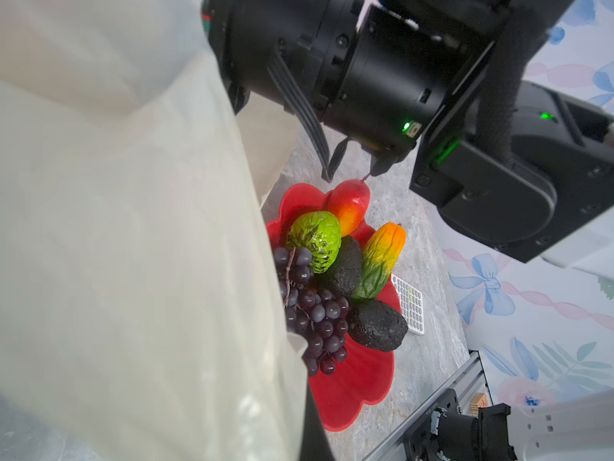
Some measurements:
Input: farther from camera: the surface at [525, 281] or the surface at [328, 308]?
Output: The surface at [525, 281] is further.
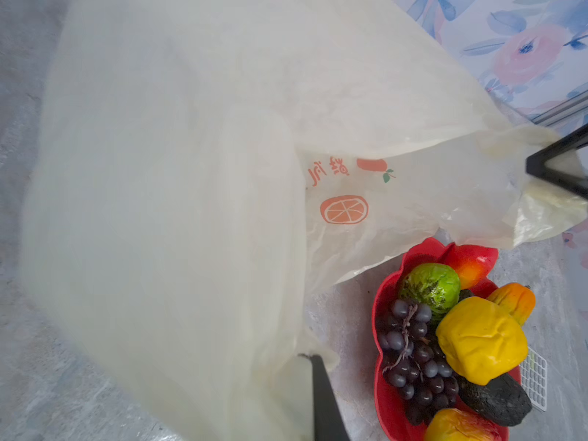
Input: farther from camera: the surface at [311, 403] or the surface at [533, 358]?
Output: The surface at [533, 358] is further.
